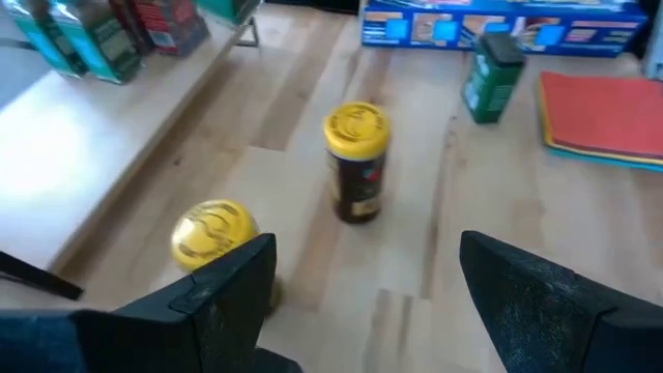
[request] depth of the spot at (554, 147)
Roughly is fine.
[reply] ~36 cm
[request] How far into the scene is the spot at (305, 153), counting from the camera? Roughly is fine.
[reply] ~38 cm
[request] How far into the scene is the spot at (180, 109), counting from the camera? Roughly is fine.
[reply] ~37 cm
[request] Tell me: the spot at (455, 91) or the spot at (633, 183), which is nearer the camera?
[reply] The spot at (633, 183)
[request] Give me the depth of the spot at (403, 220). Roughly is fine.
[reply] ~32 cm
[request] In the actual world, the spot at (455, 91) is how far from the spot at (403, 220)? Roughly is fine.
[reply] ~21 cm
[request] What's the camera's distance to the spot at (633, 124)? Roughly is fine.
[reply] ~37 cm
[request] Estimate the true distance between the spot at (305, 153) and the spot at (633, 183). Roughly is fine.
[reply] ~34 cm
